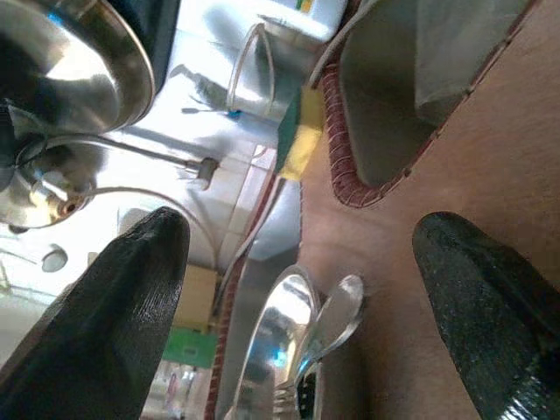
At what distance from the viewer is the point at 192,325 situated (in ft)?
2.300

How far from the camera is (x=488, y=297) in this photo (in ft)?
0.223

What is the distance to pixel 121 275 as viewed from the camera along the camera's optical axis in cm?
6.4

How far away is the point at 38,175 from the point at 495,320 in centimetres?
61.3

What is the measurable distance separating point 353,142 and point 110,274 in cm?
24.9

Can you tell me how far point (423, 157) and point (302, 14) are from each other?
317 mm

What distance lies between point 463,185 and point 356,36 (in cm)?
33.6

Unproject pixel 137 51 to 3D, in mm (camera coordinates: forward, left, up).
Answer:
(472, 190, 212)

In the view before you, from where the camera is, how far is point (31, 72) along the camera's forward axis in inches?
18.62

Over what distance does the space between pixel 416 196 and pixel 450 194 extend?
0.067 feet

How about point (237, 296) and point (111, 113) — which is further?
point (237, 296)

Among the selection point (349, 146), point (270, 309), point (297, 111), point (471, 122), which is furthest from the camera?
point (297, 111)

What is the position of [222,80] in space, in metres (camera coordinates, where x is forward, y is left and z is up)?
(0.541, 0.087, 0.197)

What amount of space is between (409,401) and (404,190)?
81mm

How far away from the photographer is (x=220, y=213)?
28.86 inches

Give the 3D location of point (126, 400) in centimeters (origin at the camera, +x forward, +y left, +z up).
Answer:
(6.3, 2.7, -3.4)

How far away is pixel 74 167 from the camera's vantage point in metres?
0.617

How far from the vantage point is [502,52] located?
4.52 inches

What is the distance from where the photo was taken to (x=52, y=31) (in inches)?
16.70

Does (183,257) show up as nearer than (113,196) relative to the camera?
Yes

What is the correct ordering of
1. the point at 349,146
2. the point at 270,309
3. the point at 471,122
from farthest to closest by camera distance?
the point at 349,146 > the point at 270,309 > the point at 471,122

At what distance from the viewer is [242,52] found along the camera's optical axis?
42.0 centimetres

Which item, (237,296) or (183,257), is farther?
(237,296)
